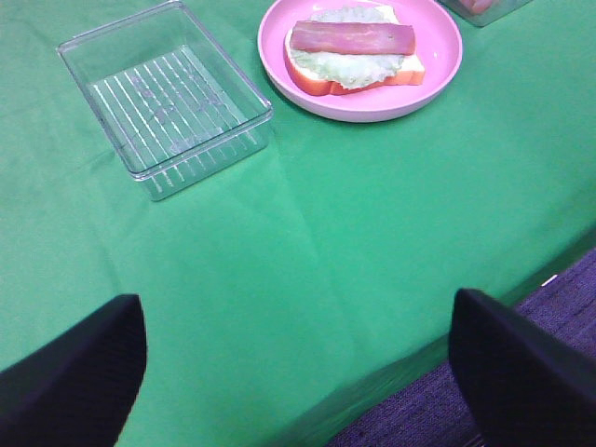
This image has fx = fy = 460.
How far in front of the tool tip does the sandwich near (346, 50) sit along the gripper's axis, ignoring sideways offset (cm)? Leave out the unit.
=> 39.1
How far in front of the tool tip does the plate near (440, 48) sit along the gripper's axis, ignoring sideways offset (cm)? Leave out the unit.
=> 41.6
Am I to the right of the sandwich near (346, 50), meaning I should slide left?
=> No.
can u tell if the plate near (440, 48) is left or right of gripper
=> right
